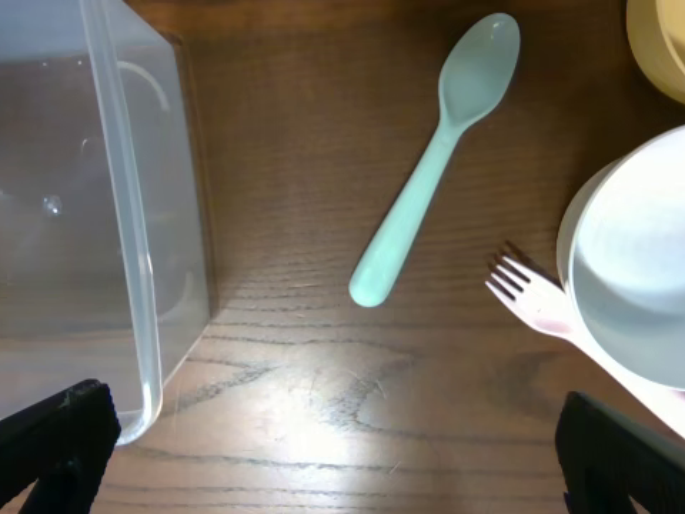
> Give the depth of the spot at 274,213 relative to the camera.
25.5 centimeters.
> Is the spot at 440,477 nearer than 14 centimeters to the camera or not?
No.
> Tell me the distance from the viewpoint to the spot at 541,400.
26.6 centimeters.
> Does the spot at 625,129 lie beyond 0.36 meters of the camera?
No.
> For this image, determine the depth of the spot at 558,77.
23.5 centimeters.
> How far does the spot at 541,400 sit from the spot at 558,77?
17.5 centimeters.
